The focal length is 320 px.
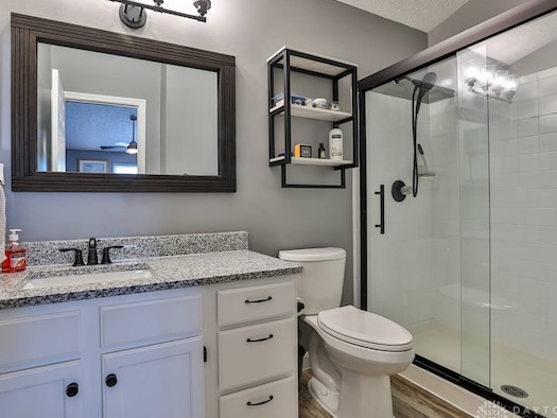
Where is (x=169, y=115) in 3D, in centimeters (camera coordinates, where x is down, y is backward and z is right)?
(-50, -167, -59)

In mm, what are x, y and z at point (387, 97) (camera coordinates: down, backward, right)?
(-818, -2390, 788)

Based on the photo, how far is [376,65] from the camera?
2.45 metres

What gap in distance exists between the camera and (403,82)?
227 centimetres

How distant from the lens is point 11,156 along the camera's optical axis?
1.31m

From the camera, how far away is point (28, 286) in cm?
112

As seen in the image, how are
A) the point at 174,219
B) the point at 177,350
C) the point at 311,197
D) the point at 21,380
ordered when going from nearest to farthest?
the point at 21,380, the point at 177,350, the point at 174,219, the point at 311,197

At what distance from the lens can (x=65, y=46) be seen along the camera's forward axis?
142cm

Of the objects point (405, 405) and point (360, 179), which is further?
point (360, 179)

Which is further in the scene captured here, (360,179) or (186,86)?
(360,179)

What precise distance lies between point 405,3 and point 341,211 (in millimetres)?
1548

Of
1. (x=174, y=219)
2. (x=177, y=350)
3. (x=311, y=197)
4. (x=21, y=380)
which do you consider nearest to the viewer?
(x=21, y=380)

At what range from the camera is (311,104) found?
6.58ft

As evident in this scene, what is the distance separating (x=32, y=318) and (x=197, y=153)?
109 cm

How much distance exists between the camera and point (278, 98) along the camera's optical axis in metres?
1.91

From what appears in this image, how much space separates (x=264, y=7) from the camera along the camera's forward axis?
195cm

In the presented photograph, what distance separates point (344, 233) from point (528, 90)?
1.47 metres

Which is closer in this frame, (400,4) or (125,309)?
(125,309)

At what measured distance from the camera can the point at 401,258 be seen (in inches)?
97.3

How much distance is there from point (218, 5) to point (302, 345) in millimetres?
2114

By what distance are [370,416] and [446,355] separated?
2.94 feet

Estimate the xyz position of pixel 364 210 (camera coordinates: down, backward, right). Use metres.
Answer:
(0.01, -2.41, 0.62)

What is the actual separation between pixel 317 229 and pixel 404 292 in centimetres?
87
